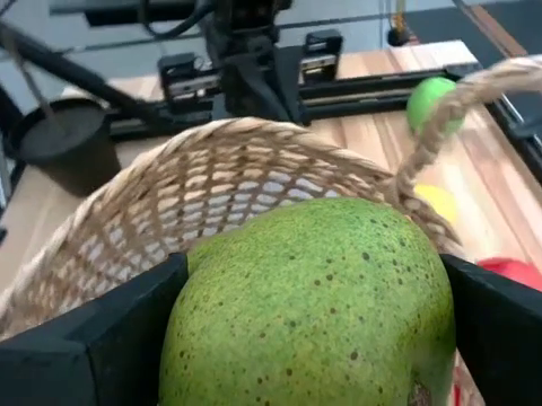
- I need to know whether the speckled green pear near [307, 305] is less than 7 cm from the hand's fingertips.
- yes
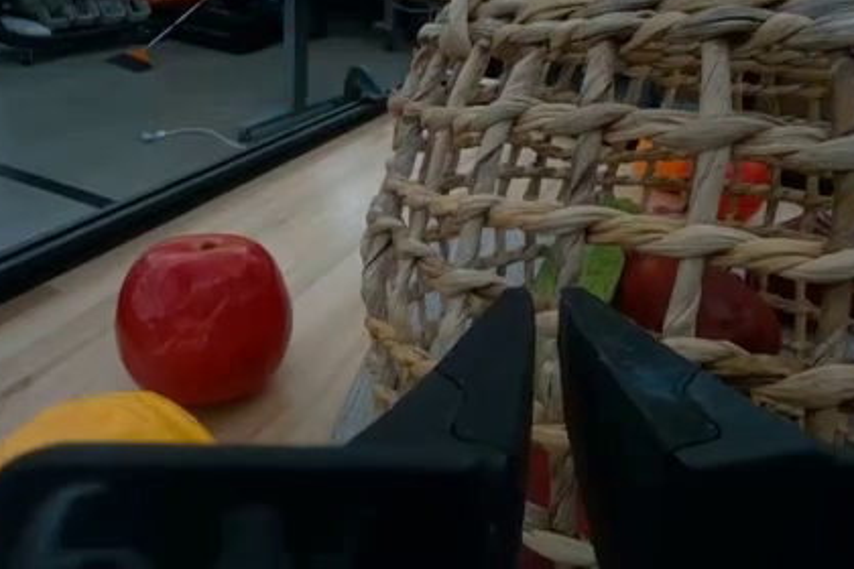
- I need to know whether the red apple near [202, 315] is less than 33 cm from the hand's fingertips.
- yes
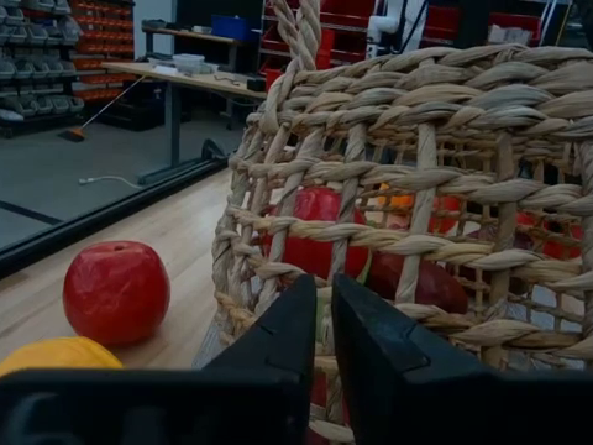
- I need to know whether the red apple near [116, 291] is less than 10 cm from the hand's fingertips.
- no
